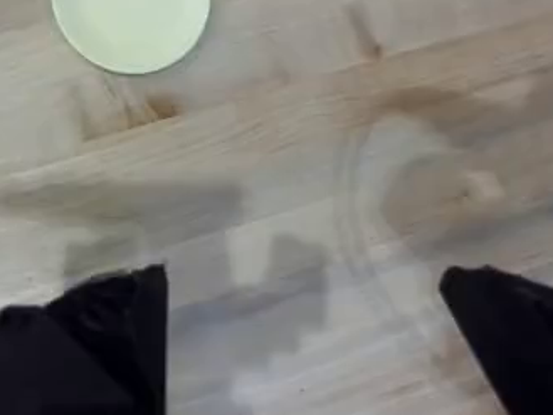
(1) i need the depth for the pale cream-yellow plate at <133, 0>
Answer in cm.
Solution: 44.2
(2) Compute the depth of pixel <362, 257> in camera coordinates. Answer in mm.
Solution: 488
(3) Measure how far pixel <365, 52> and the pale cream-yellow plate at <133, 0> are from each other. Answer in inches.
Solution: 7.1
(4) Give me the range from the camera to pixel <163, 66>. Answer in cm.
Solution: 44.3
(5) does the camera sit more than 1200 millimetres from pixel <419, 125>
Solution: no
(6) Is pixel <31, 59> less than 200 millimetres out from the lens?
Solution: no
